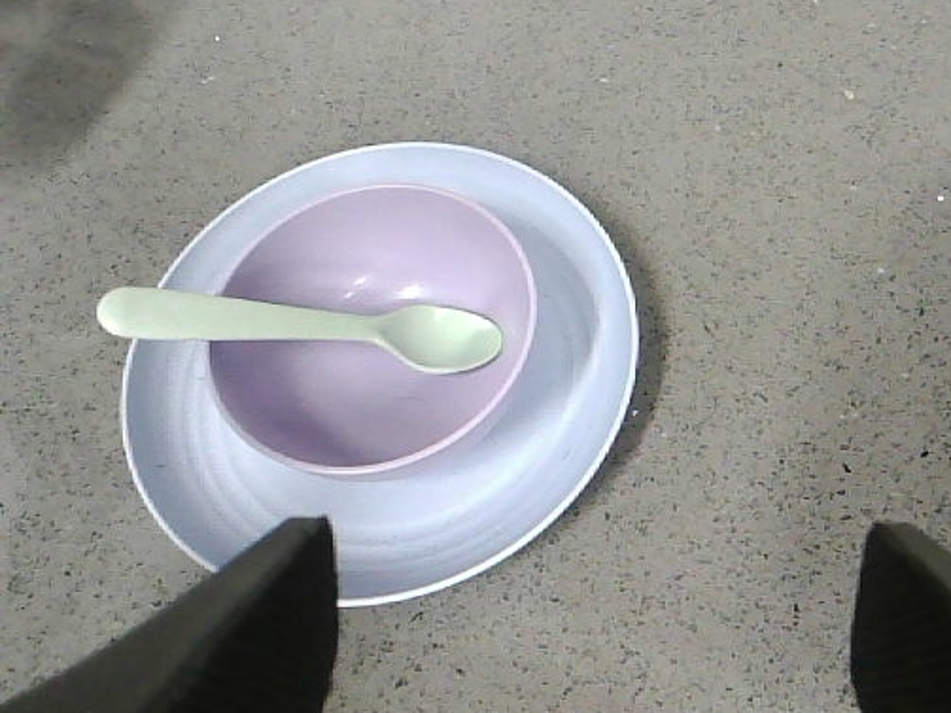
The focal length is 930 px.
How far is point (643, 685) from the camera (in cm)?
35.3
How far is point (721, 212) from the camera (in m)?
0.46
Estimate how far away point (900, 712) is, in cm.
10.6
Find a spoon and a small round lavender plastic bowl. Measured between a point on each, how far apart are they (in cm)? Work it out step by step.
Spoon: at (435, 337), depth ≈ 40.8 cm
Small round lavender plastic bowl: at (343, 411), depth ≈ 40.3 cm
Difference across the image ≈ 5.0 cm
Depth difference = 40.8 - 40.3 = 0.5 cm
Total distance = √(difference across the image² + depth difference²) = √(5.0² + 0.5²) = 5.0 cm
